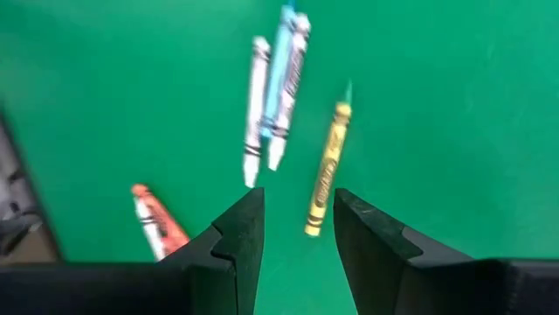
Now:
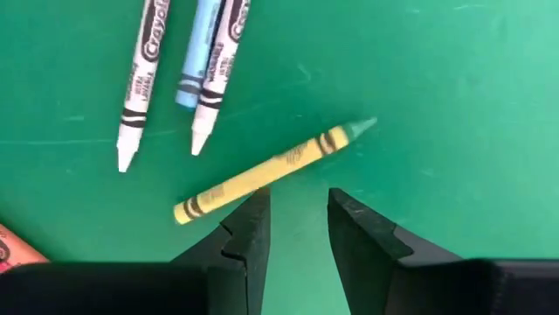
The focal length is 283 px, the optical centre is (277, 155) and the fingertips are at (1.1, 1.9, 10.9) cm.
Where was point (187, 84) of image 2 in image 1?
[267, 123]
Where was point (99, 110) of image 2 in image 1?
[230, 144]
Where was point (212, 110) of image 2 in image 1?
[280, 139]
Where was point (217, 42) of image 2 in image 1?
[279, 94]
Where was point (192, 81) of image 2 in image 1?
[269, 121]
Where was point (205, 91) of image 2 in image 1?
[275, 127]
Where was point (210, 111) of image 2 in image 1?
[278, 140]
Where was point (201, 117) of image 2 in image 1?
[273, 143]
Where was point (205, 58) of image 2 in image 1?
[275, 106]
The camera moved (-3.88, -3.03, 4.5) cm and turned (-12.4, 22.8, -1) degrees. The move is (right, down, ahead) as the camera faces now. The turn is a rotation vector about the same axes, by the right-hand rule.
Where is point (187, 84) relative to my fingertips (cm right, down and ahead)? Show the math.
Same point in image 1: (267, 123)
Lens distortion: small
Without the rotation = (267, 123) rotated by (12.4, -22.8, 1) degrees = (143, 49)
Parallax in x = 143 − 187 = -44 px
Pixels from centre = 143 − 277 = -134 px
Depth = (focal length × move right − pixels from centre × move ahead) / parallax = (283 × (-3.88) − (-134) × 4.5) / (-44) = (-1098.04 − (-603)) / (-44) = -495.04 / (-44) = 11.3 cm
Right of the camera = (x − centre x) × depth / focal length = (187 − 277) × 11.3 / 283 = -3.6 cm
Down from the camera = (y − centre y) × depth / focal length = (84 − 155) × 11.3 / 283 = -2.8 cm
Offset = (right, down, depth) − fingertips = (-3.6, -2.8, 11.3) − (1.1, 1.9, 10.9) = (-4.7, -4.7, 0.4) cm
Would closing now pinch that exact spot? no
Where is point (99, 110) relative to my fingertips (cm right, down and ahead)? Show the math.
Same point in image 1: (230, 144)
Lens distortion: small
Without the rotation = (230, 144) rotated by (12.4, -22.8, 1) degrees = (94, 71)
Parallax in y = 71 − 110 = -39 px
Pixels from centre = 71 − 155 = -84 px
Depth = (focal length × move down − pixels from centre × move ahead) / parallax = (283 × (-3.03) − (-84) × 4.5) / (-39) = (-857.49 − (-378)) / (-39) = -479.49 / (-39) = 12.3 cm
Right of the camera = (x − centre x) × depth / focal length = (99 − 277) × 12.3 / 283 = -7.7 cm
Down from the camera = (y − centre y) × depth / focal length = (110 − 155) × 12.3 / 283 = -2.0 cm
Offset = (right, down, depth) − fingertips = (-7.7, -2.0, 12.3) − (1.1, 1.9, 10.9) = (-8.8, -3.9, 1.4) cm
Would closing now pinch that exact spot? no
